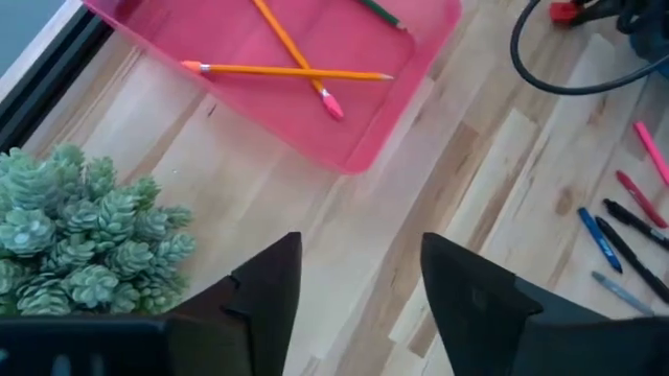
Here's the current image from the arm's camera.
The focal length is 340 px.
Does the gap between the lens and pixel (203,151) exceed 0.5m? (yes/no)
no
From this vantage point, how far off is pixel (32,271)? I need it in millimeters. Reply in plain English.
The camera is separated from pixel (32,271) by 173mm.
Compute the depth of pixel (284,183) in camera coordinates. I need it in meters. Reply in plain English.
The range from the camera to pixel (284,183) is 0.320m.
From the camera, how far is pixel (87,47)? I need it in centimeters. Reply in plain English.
The camera is separated from pixel (87,47) by 29.3cm.
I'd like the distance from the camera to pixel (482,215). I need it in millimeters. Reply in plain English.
From the viewpoint of this photo, pixel (482,215) is 356mm away.
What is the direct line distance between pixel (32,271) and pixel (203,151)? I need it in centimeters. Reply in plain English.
Between pixel (32,271) and pixel (203,151), the distance is 16.0cm.
